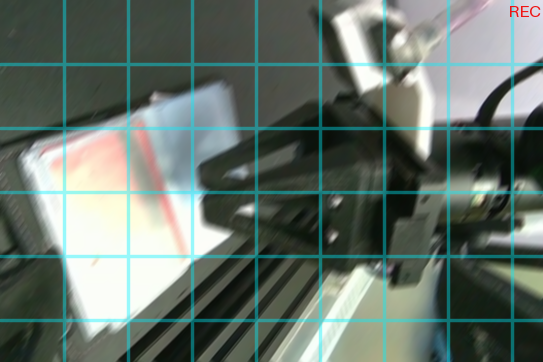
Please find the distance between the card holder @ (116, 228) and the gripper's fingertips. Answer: 0.122 meters
